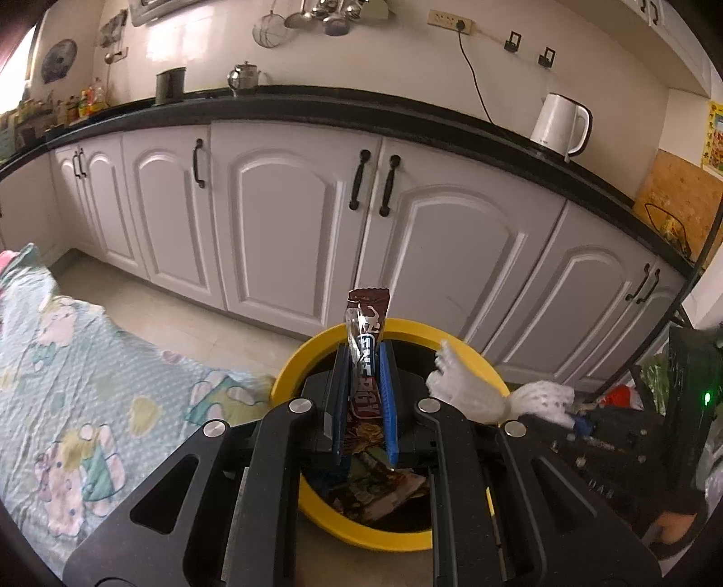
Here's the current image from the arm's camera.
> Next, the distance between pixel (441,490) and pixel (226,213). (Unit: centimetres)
Somewhere around 71.0 cm.
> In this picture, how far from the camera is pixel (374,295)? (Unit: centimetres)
That's 13.5 cm.
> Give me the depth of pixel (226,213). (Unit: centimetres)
The depth is 62.0 cm.
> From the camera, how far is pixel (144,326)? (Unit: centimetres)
It's about 81.5 cm away.
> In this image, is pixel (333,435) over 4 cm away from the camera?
Yep
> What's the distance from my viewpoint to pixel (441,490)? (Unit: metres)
It's 0.050 m away.
